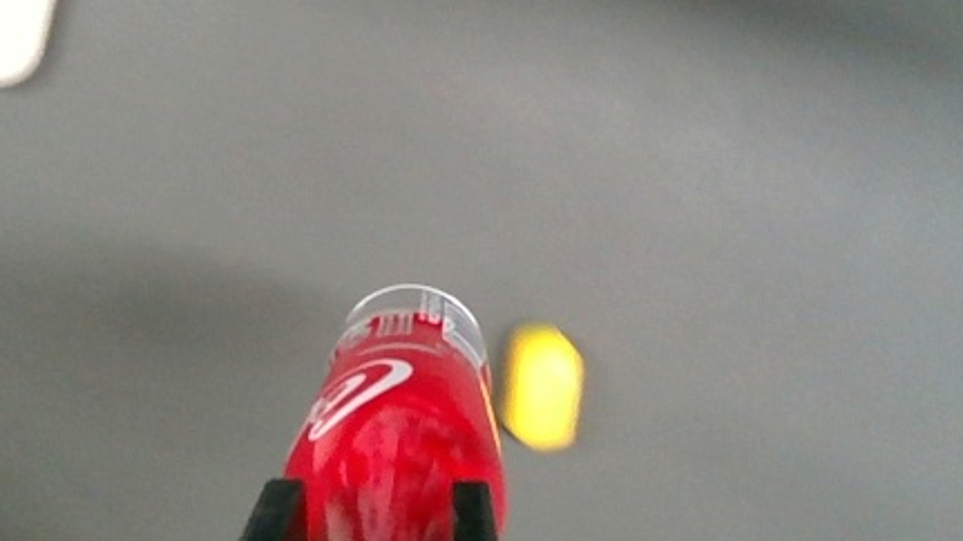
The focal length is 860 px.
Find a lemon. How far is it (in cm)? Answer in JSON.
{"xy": [541, 387], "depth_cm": 56.5}
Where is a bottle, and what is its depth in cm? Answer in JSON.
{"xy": [392, 468], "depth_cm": 15.2}
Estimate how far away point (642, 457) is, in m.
0.616
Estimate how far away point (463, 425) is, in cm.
17.0
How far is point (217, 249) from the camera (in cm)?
60.3
